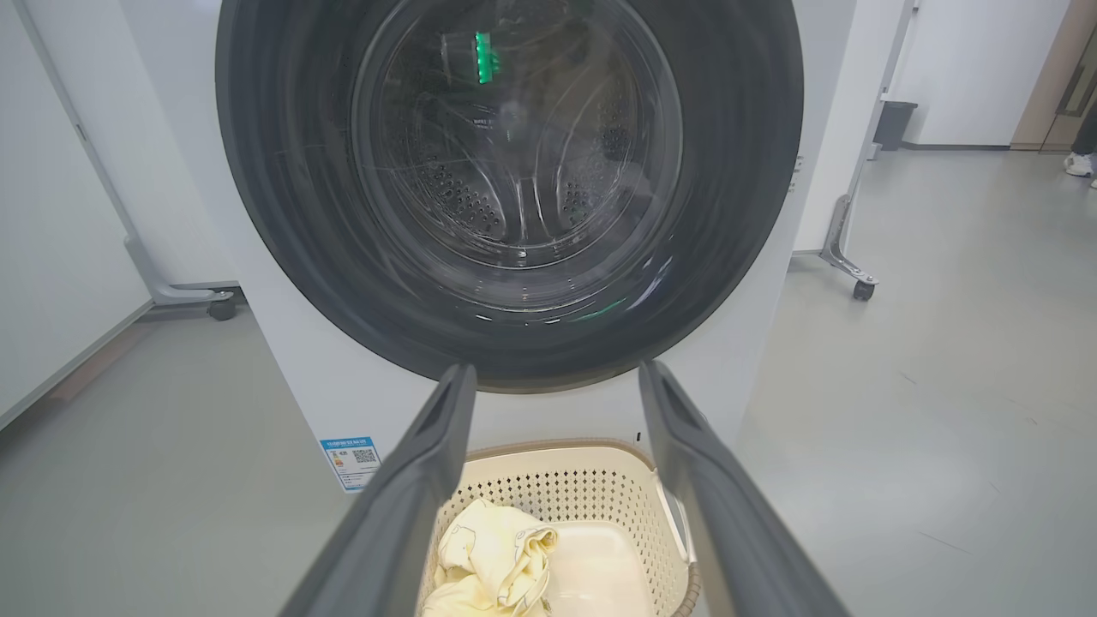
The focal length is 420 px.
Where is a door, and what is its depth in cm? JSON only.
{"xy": [554, 372], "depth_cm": 47.5}
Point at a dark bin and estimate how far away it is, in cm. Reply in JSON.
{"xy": [895, 125], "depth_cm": 264.5}
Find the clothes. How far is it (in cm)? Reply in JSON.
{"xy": [494, 548], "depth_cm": 45.4}
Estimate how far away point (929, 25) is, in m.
2.44
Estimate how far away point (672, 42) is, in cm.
32.9
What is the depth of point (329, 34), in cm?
31.9
